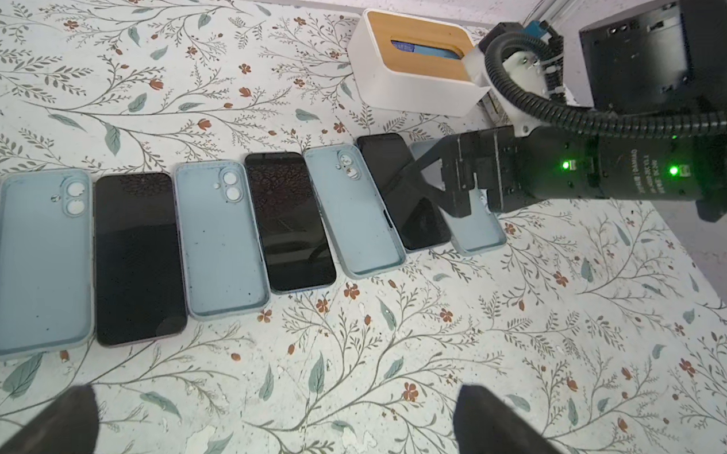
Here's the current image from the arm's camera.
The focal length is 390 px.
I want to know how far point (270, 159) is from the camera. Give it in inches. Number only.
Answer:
16.1
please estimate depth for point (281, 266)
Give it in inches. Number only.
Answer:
14.3
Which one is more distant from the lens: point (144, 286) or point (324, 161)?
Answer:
point (324, 161)
